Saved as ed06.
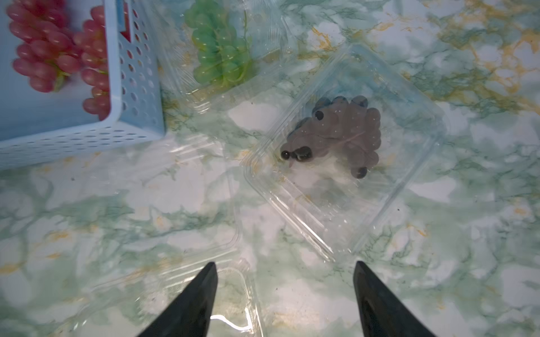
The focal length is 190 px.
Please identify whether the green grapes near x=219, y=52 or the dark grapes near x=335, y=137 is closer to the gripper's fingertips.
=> dark grapes
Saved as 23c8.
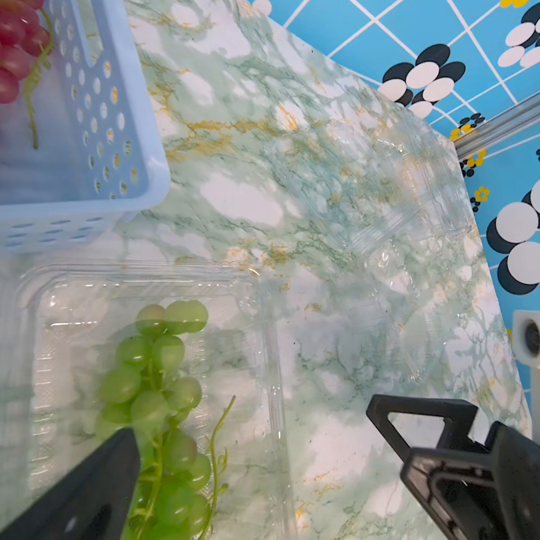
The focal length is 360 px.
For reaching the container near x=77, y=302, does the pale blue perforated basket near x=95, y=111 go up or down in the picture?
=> down
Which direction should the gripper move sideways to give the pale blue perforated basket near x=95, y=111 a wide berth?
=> right
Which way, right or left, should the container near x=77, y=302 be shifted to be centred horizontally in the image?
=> right
